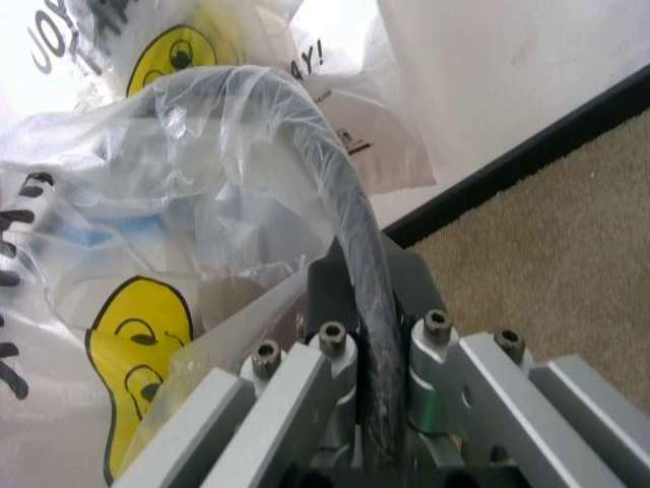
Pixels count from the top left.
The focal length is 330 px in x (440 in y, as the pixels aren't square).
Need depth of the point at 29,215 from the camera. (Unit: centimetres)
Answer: 15.2 centimetres
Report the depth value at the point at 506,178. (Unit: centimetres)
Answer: 49.5 centimetres
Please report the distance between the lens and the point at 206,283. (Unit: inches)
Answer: 6.5 inches
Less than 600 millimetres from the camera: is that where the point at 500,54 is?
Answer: Yep
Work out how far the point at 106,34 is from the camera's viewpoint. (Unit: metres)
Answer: 0.300 metres
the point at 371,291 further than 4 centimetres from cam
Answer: Yep
